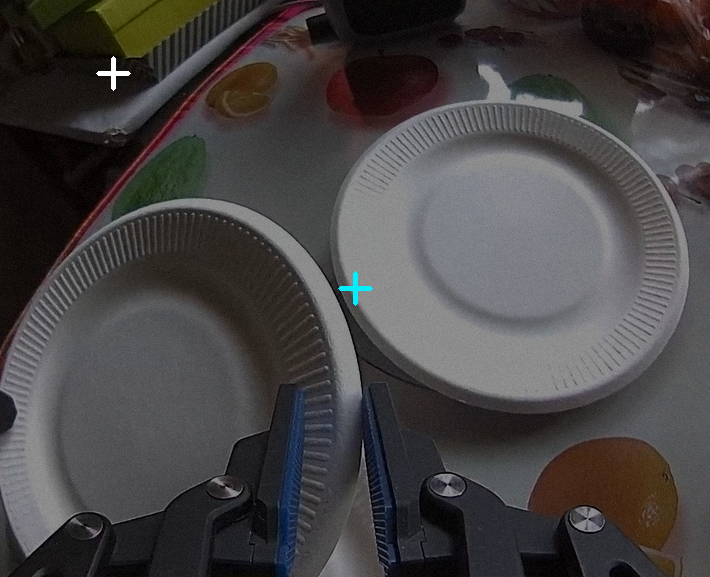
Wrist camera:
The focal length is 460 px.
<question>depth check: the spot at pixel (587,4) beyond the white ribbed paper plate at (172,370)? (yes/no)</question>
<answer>Yes.</answer>
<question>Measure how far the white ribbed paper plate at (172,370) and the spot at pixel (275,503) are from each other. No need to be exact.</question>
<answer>roughly 4 in</answer>
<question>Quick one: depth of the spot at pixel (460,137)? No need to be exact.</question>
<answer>I'd say 9 in.</answer>
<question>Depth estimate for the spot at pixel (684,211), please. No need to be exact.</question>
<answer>8 in.</answer>
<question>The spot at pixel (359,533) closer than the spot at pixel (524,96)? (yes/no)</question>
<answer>Yes.</answer>
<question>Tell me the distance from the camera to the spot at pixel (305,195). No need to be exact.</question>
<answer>Its depth is about 10 in.</answer>
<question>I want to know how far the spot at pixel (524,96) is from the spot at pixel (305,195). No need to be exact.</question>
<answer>My estimate is 6 in.</answer>
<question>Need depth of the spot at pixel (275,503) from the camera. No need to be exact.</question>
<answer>I'd say 3 in.</answer>
